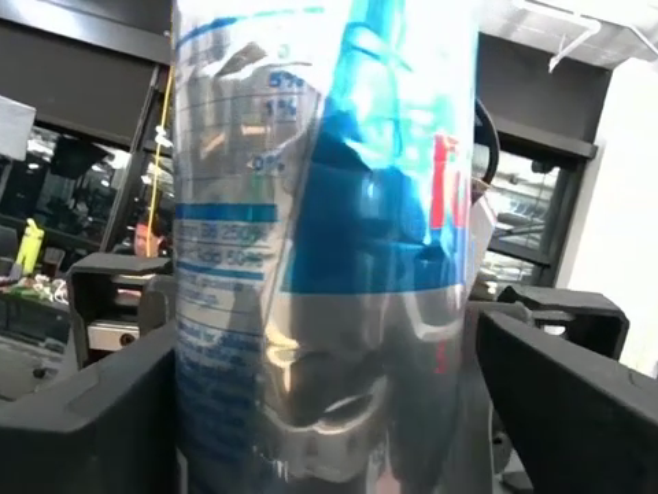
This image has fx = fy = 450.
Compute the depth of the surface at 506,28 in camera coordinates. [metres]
approx. 3.023 m

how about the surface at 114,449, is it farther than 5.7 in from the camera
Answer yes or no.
no

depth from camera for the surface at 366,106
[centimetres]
approx. 6.4 cm

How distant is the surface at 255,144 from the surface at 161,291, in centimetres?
approx. 9.5 cm

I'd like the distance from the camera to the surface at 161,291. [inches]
approx. 5.6 in

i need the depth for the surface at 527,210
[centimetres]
approx. 348.5 cm

